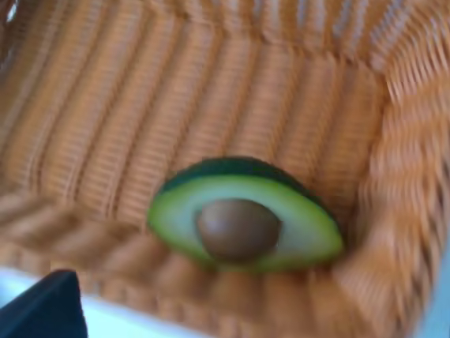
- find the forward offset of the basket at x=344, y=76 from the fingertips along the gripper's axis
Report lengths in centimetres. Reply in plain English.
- The forward offset of the basket at x=344, y=76 from the gripper's fingertips along the gripper's axis is 16.7 centimetres.
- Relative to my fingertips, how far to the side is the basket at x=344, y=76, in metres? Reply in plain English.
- The left/right gap between the gripper fingers and the basket at x=344, y=76 measures 0.049 metres to the right.
